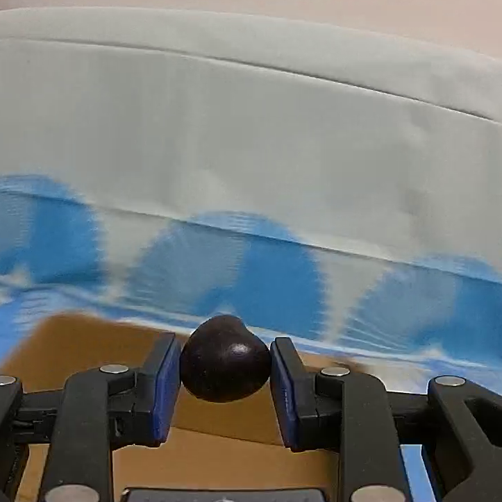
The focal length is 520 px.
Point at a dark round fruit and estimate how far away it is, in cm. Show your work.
Pixel: (225, 363)
Endpoints: (192, 394), (252, 334)
Apparent size = √((252 − 192)² + (394 − 334)²) = 85 px
Real size ≈ 2.3 cm
Depth = focal length × real size ÷ apparent size = 520 × 2.3 ÷ 85 = 14.1 cm
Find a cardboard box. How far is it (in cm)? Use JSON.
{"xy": [221, 445], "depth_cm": 45.8}
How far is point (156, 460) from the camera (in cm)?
42.5
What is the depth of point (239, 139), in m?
0.68
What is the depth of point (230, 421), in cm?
46.3
